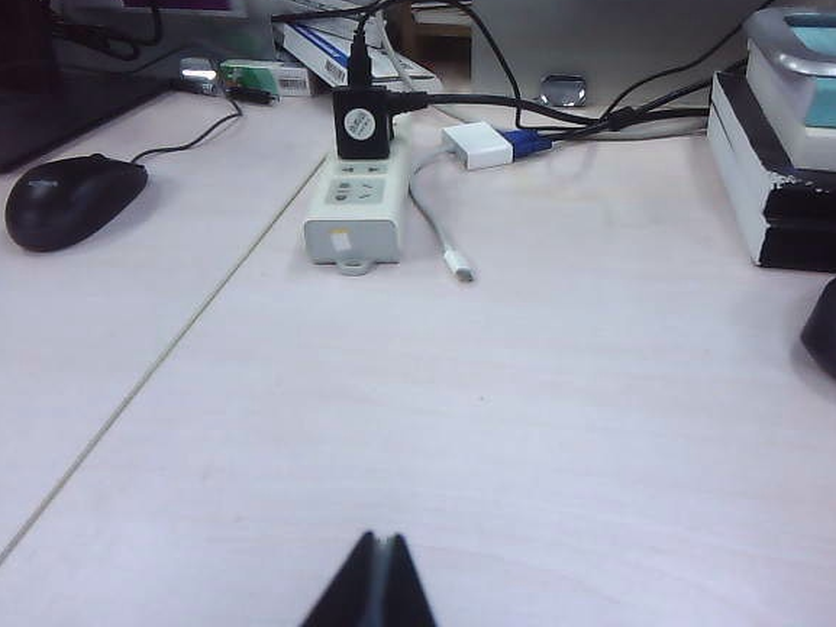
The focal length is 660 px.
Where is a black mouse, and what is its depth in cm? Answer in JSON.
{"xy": [63, 200], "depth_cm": 25.2}
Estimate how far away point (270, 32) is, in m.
0.356
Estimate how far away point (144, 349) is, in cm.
21.2
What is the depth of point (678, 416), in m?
0.190
